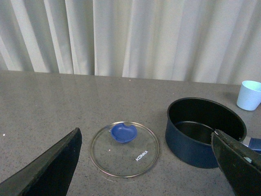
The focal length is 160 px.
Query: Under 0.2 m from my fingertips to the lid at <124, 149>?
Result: no
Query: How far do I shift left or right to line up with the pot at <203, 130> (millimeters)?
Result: 198 mm to the right
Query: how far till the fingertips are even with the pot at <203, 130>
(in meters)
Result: approximately 0.270 m
